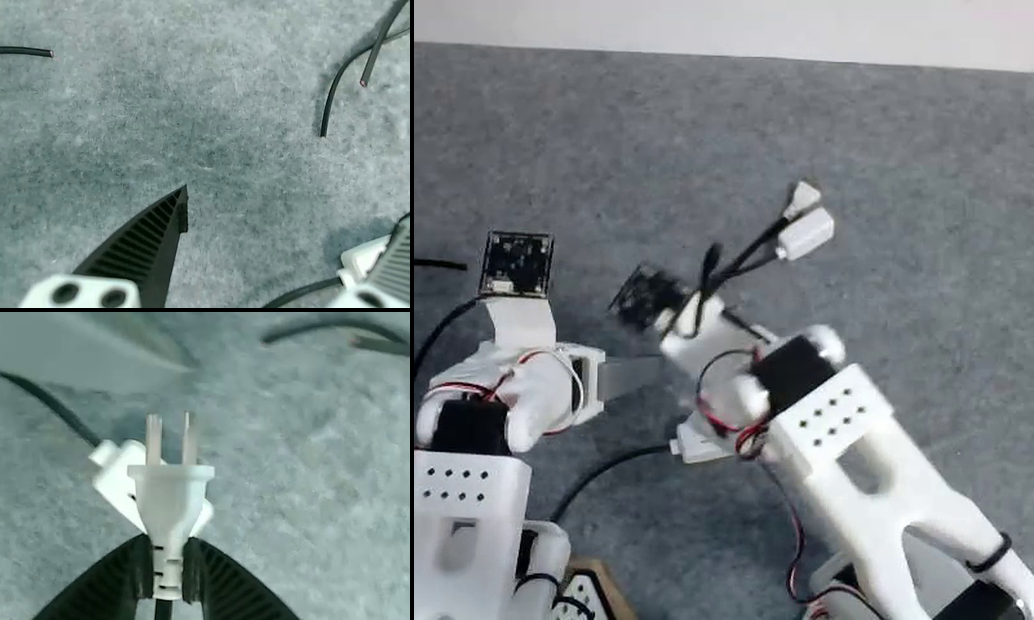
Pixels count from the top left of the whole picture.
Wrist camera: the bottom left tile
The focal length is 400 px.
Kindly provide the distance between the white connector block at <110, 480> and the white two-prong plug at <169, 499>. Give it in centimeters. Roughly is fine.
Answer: About 6 centimeters
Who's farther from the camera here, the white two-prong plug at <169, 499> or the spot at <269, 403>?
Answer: The spot at <269, 403>
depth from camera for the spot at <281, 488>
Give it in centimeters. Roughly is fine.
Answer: About 20 centimeters
